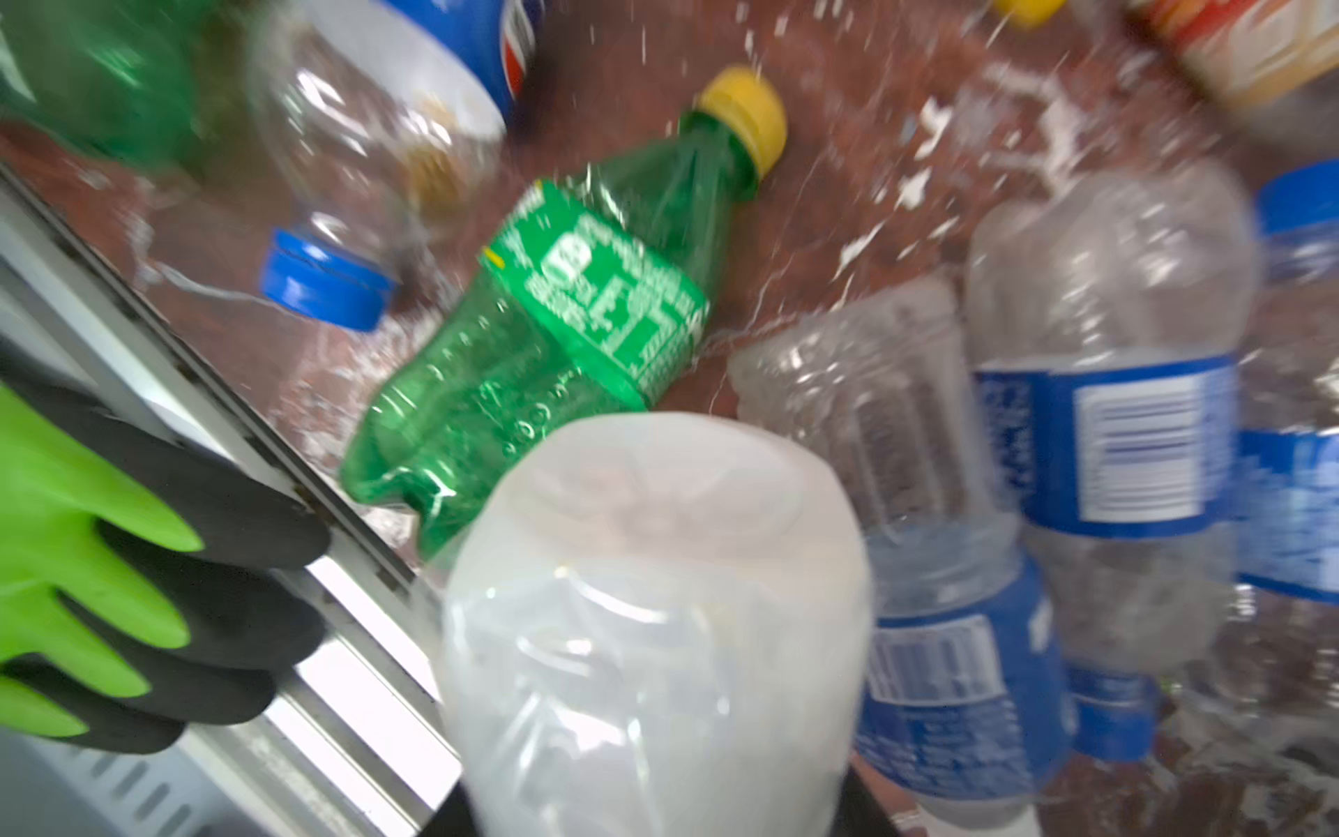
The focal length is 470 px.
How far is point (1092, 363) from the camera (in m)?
0.119
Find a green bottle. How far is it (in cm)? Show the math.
Location: (569, 338)
Edges: (421, 523), (758, 76)
Size in pixels = √((758 − 421)² + (523 − 76)²) = 560 px
True size ≈ 15.5 cm
Depth = focal length × true size ÷ size in pixels = 470 × 15.5 ÷ 560 = 13.0 cm
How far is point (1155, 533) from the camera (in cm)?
11.9
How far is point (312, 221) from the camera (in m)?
0.128
